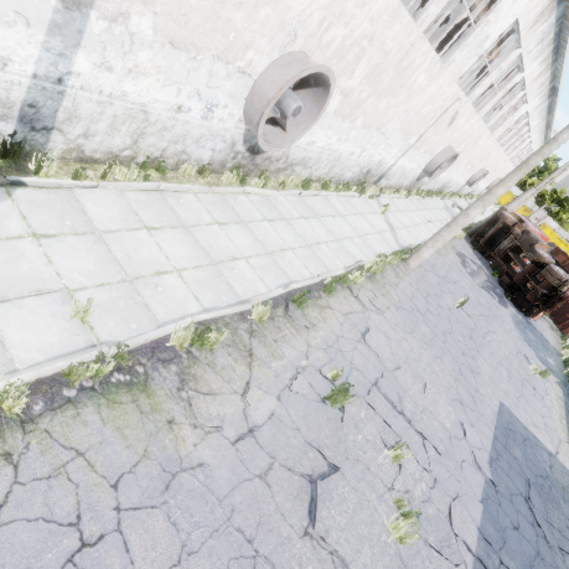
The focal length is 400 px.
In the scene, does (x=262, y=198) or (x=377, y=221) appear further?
(x=377, y=221)

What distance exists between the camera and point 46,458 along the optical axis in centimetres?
368

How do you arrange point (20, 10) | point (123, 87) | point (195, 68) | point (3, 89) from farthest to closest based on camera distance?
point (195, 68) > point (123, 87) > point (3, 89) > point (20, 10)

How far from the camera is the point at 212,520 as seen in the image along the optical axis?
4386 mm

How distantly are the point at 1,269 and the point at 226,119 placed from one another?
586 centimetres

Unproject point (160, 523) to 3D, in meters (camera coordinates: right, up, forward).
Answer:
(-1.30, -2.47, 4.00)

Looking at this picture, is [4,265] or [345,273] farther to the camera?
[345,273]

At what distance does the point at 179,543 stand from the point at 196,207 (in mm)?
6329

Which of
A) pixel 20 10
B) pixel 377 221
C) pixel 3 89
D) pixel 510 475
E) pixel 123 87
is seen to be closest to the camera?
pixel 20 10

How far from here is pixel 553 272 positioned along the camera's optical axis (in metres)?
21.6

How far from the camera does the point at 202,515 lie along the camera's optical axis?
435cm

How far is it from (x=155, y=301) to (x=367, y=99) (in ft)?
32.6

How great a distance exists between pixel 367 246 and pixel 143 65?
9.61 metres

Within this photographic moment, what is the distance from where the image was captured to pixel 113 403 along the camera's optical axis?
4475mm

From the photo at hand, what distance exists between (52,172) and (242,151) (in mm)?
5183

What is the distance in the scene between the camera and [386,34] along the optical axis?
10298mm

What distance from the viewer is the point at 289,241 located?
10.4 m

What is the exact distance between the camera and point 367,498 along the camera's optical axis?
20.2 ft

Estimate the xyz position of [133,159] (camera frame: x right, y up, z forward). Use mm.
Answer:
(-3098, 2544, 7779)

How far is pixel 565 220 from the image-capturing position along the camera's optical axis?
78628 mm

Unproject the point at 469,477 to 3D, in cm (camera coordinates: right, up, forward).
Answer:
(367, -391, 844)

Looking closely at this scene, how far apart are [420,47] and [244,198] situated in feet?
23.3
